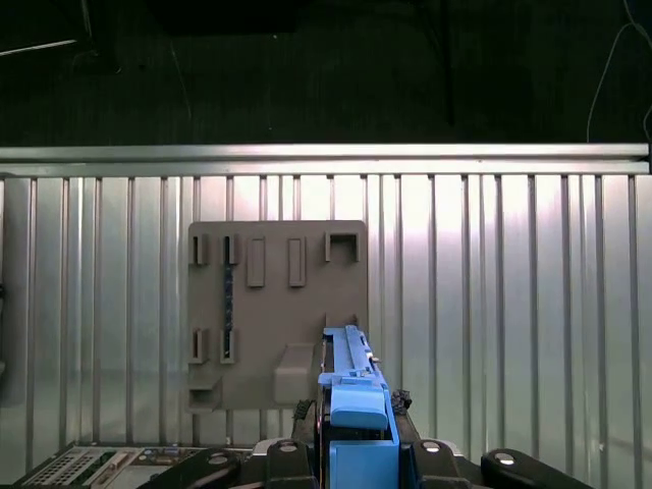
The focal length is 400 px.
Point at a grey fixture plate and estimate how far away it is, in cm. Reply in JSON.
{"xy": [276, 305], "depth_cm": 46.1}
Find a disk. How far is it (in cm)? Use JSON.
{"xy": [358, 392], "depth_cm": 13.4}
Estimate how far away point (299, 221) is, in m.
0.465
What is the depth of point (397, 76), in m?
1.276
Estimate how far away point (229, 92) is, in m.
1.283
